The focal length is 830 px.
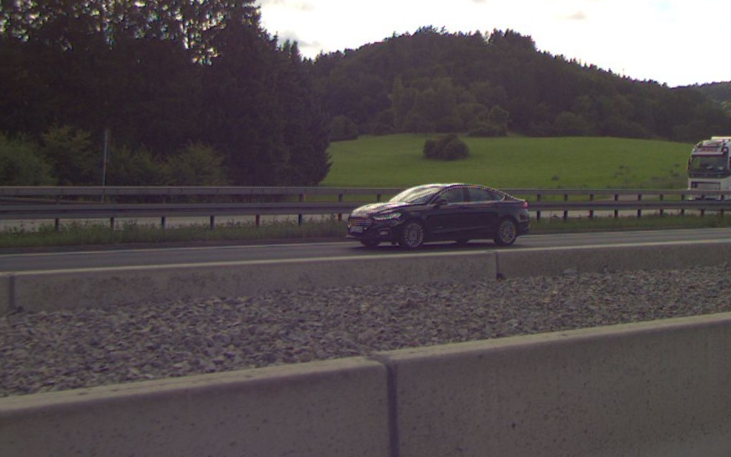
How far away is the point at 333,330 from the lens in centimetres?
411

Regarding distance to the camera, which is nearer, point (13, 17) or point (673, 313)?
point (673, 313)

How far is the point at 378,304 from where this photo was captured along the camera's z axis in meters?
4.83

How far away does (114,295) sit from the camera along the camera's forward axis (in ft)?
15.7

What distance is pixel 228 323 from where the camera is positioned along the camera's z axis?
408 centimetres

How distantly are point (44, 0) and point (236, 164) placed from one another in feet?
60.7

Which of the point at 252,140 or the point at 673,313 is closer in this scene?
the point at 673,313

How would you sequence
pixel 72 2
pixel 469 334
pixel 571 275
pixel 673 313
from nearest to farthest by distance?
pixel 469 334 < pixel 673 313 < pixel 571 275 < pixel 72 2

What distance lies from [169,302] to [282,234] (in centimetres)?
1694

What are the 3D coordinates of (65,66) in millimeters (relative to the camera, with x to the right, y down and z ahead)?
(-22540, -11636, 60456)

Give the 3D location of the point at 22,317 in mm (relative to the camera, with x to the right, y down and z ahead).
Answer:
(-1766, 433, 4222)

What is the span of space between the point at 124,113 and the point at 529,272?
190ft

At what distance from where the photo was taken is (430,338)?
405 cm

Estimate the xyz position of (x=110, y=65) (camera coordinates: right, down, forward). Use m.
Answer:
(-18.78, -11.45, 59.48)

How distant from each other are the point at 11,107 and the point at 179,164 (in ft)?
57.8

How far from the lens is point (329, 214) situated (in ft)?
74.5

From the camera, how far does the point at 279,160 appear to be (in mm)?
64668

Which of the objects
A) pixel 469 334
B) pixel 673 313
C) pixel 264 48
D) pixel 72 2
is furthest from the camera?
pixel 264 48

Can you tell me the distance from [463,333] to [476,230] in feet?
51.7

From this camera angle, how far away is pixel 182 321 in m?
4.22

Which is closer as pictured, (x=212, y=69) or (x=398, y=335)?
(x=398, y=335)

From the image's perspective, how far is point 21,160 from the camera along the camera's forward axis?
34657mm

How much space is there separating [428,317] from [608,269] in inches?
106
